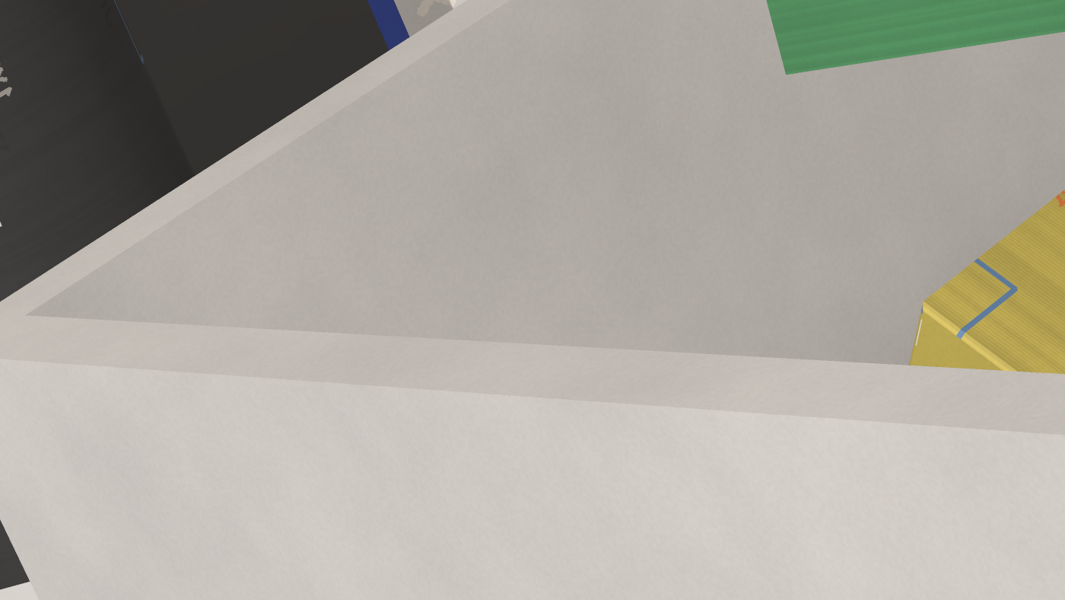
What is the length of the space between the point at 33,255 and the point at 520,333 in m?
0.103

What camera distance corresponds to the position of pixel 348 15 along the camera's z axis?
158.79 inches

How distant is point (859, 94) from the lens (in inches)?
33.70

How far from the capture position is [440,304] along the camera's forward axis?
798 mm

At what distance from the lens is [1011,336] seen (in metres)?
0.655

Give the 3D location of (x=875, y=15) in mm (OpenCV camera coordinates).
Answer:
(51, -43, 688)

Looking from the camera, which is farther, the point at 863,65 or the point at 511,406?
the point at 863,65

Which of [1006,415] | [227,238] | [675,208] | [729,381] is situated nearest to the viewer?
[1006,415]

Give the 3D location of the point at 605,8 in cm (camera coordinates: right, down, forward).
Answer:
(1.3, -5.2, 81.9)

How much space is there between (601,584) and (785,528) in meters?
0.047

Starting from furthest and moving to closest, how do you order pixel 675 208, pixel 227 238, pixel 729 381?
pixel 675 208 → pixel 227 238 → pixel 729 381

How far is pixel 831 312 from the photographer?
33.58 inches

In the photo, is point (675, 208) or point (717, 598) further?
point (675, 208)

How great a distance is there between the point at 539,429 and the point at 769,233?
22.6 cm

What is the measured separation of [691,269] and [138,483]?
15.0cm

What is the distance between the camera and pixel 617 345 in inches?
32.37

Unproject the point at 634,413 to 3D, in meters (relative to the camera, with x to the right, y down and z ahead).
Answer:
(0.013, 0.015, 0.604)

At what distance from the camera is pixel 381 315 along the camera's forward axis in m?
0.790

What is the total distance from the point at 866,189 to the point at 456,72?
9.7 cm

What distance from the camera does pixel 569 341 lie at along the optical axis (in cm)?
81.6

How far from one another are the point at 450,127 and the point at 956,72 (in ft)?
0.393

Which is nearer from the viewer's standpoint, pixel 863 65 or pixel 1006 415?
pixel 1006 415

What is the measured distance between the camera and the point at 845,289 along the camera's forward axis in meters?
0.855
